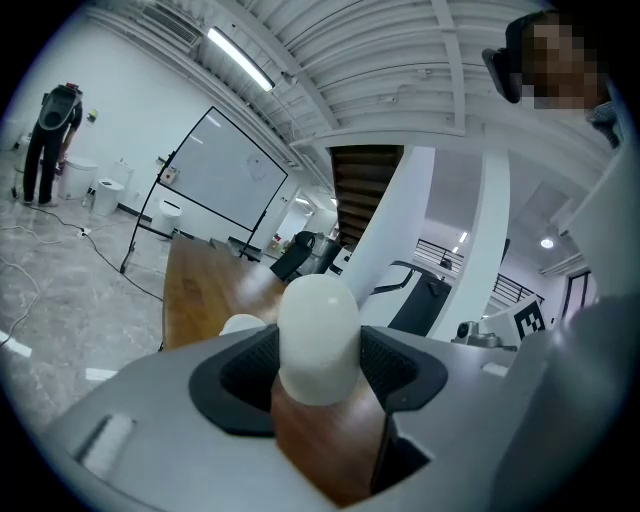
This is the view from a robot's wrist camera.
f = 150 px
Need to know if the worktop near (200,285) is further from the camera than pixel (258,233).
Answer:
no
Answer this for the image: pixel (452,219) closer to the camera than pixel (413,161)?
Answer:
no
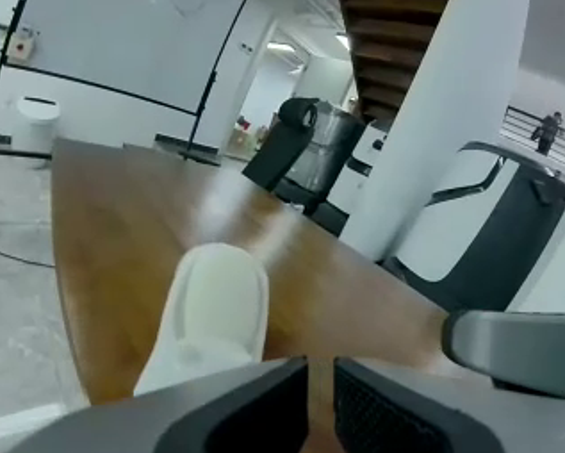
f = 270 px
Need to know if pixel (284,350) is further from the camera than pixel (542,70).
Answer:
no
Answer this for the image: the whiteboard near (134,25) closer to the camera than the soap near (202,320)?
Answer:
no
